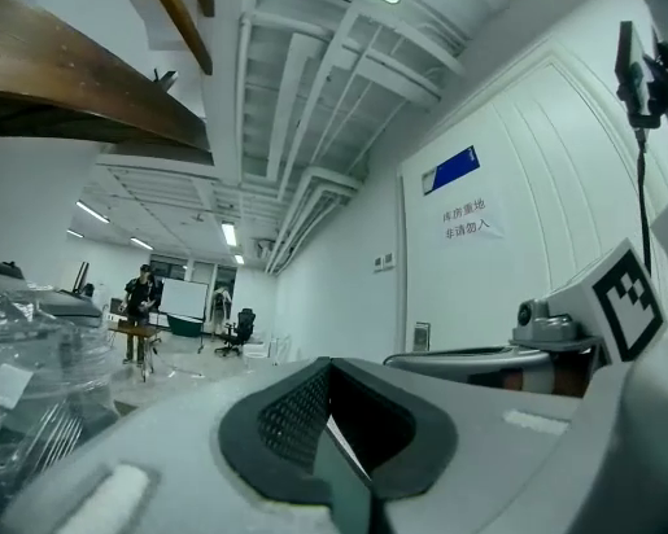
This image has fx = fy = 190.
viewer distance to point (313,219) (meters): 2.40
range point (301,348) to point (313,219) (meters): 1.72
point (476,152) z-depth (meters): 0.61
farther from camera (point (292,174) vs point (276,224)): point (276,224)
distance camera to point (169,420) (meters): 0.04
